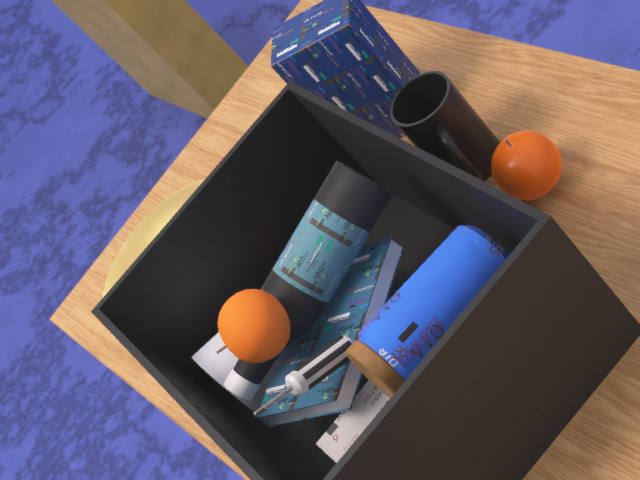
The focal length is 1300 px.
How far away does the screwdriver @ (313,370) sit from the point where this was shot? Reply in plain English.

1.08 metres, roughly.

How far away does pixel (616,259) sit from the point where this was shot? Reply in plain English.

1.14 metres, roughly.

How far away does the jar @ (425,308) sit from the point where this was shot? Reply in plain English.

1.06 metres, roughly.

How far away does the mug @ (446,125) sit from the point where this was shot? Reply in plain English.

1.24 metres, roughly.

How far away does pixel (174,264) sit from the point where this was shot? Reply in plain English.

1.29 metres, roughly.

How far away does the box @ (343,59) sit from the point where this was shot? Reply in plain English.

1.33 metres, roughly.

